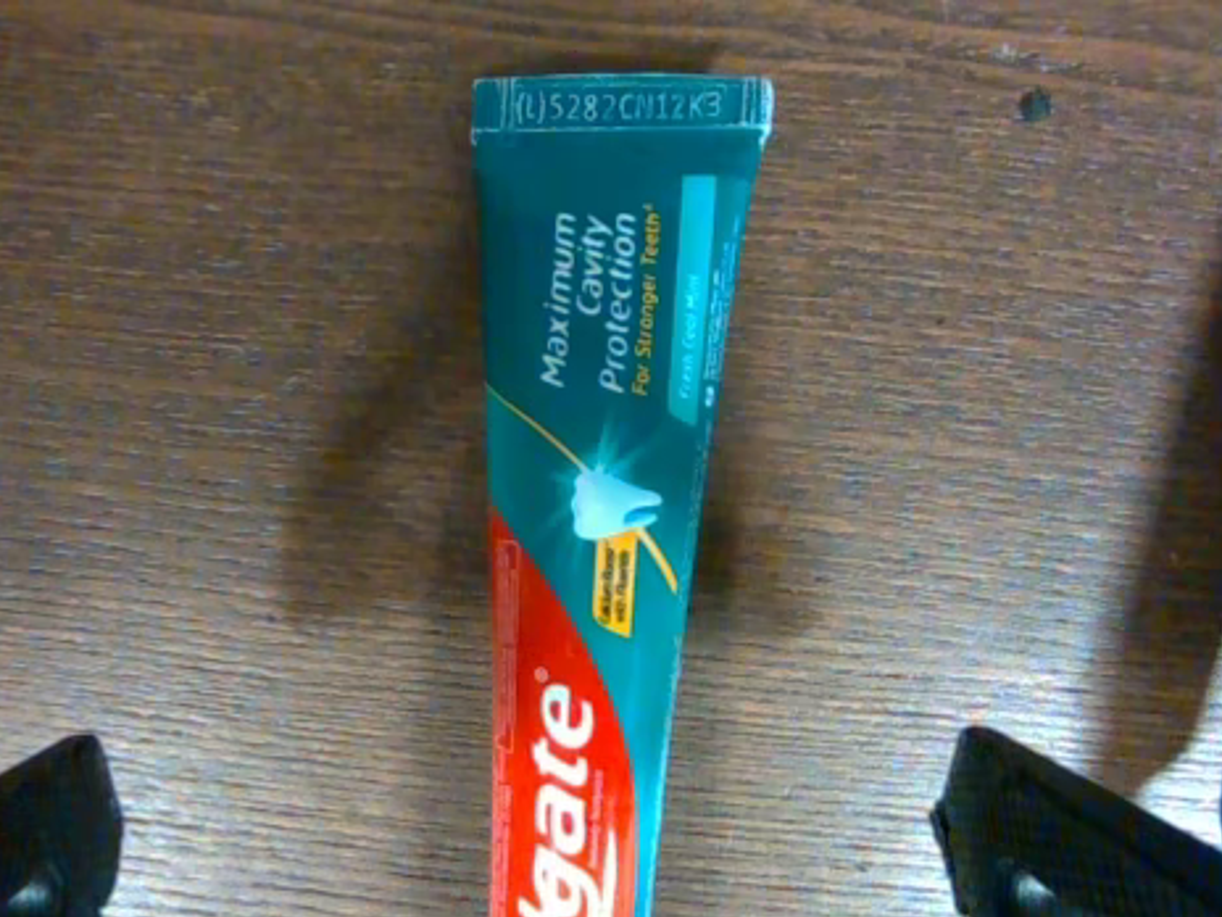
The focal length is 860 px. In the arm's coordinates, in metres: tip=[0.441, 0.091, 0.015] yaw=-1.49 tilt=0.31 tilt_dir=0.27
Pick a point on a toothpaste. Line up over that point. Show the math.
Toothpaste: pixel (620, 156)
Where the gripper would land: (529, 760)
Gap right in the picture ≈ 0.010 m
Gap up in the picture ≈ 0.069 m
Picture right, in the arm's axes = (cos(yaw), sin(yaw)) = (cos(-1.49), sin(-1.49)) = (0.081, -0.997)
Picture up, in the arm's axes = (-sin(yaw), cos(yaw)) = (0.997, 0.081)
Move = gap right × picture right + gap up × picture up = 0.010 × (0.081, -0.997) + 0.069 × (0.997, 0.081) = (0.070, -0.004) m
Goal = tip + move = (0.441, 0.091) + (0.070, -0.004) = (0.511, 0.087) m
Length of the move = √(0.070² + (-0.004)²) = 0.070 m
Lined up already (within 0.02 m)? 0.070 ≥ 0.02, so no
